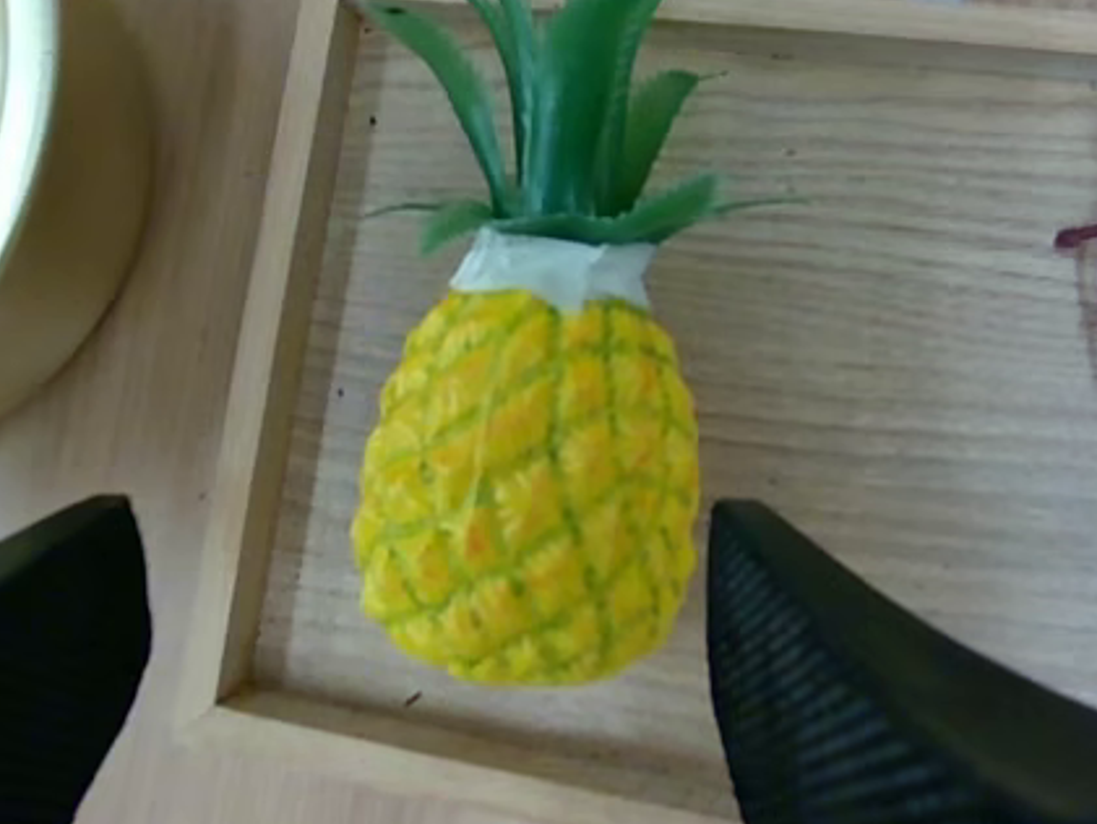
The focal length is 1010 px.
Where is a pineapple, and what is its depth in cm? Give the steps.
Pixel: (522, 530)
Edge pixels: (504, 680), (551, 15)
Apparent size = sqrt((551 - 504)**2 + (680 - 15)**2) = 667 px
Real size ~ 10.2 cm
Depth = focal length * real size / apparent size = 1010 * 10.2 / 667 = 15.4 cm
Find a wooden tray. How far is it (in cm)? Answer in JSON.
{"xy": [905, 376], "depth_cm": 19.6}
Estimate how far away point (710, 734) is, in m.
0.192
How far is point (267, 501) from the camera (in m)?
0.208
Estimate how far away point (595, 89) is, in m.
0.160
